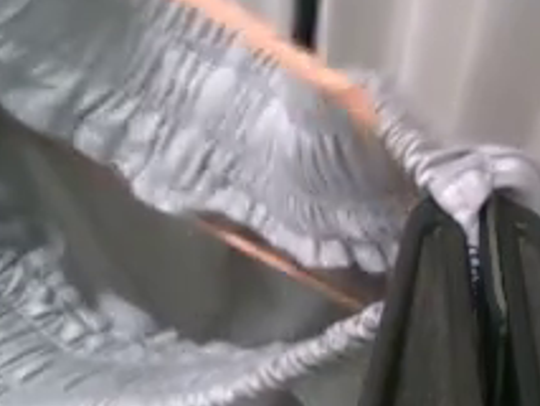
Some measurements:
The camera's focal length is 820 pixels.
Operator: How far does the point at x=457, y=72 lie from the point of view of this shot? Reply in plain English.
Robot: About 4.7 feet from the camera.
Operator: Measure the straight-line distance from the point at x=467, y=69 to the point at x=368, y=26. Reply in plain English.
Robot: Somewhere around 1.1 feet.
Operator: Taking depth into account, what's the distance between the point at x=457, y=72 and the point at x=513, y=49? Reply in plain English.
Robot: Best guess: 0.4 feet.
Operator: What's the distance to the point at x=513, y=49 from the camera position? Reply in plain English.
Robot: Looks like 4.3 feet.
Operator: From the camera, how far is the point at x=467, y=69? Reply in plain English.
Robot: Around 4.5 feet.
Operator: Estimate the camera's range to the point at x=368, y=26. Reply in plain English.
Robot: It's roughly 5.5 feet from the lens.
